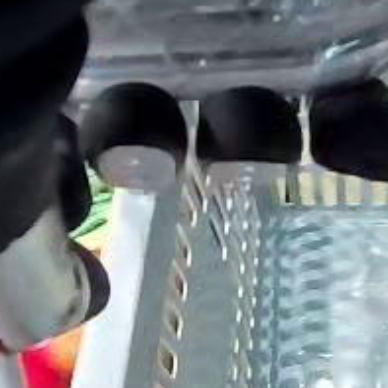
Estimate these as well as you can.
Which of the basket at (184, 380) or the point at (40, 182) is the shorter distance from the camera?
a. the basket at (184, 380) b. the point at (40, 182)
b

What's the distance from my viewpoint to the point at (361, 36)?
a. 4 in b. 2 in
a

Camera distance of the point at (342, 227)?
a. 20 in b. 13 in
b

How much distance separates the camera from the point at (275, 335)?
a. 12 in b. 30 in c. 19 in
a

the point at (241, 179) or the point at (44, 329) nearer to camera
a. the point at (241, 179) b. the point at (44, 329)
b

